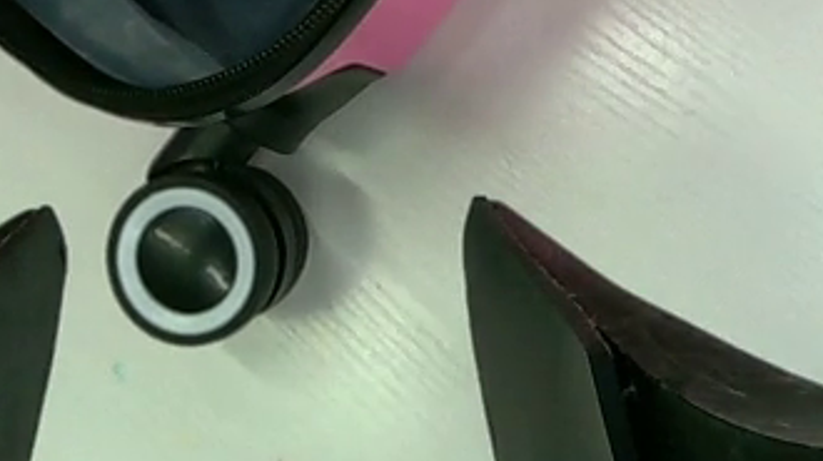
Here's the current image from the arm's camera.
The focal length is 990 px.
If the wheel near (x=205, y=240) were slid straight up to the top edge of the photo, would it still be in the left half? yes
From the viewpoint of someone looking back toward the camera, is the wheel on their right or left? right
